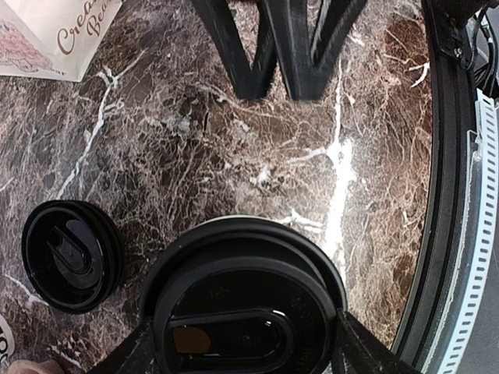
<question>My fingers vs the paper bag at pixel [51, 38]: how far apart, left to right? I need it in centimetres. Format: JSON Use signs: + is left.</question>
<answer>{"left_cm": 16.4}</answer>
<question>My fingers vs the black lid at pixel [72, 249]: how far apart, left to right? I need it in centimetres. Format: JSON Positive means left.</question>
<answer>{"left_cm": 13.9}</answer>
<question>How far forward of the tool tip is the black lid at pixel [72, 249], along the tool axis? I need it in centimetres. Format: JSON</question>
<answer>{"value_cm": 8.1}</answer>
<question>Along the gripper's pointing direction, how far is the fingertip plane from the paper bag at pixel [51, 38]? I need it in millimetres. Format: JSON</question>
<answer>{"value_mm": 132}</answer>
